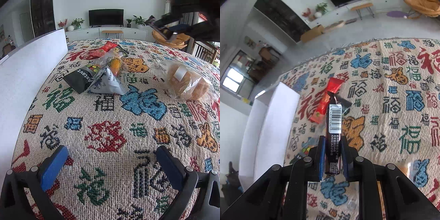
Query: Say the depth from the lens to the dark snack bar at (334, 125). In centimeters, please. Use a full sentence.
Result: The distance from the camera to the dark snack bar at (334, 125) is 11.4 centimeters.
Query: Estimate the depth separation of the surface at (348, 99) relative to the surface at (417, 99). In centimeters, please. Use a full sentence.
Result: Behind the surface at (417, 99), at a greater camera distance, sits the surface at (348, 99), by 9.4 centimeters.
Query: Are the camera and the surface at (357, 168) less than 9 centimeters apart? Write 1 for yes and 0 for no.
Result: 1
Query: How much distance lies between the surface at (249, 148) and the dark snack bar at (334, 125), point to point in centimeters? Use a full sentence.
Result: A string stretched from the surface at (249, 148) to the dark snack bar at (334, 125) would measure 56.1 centimeters.
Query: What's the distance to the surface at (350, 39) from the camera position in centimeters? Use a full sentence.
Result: The distance from the camera to the surface at (350, 39) is 137.8 centimeters.
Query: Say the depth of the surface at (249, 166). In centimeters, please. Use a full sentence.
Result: The photo places the surface at (249, 166) at a depth of 38.4 centimeters.
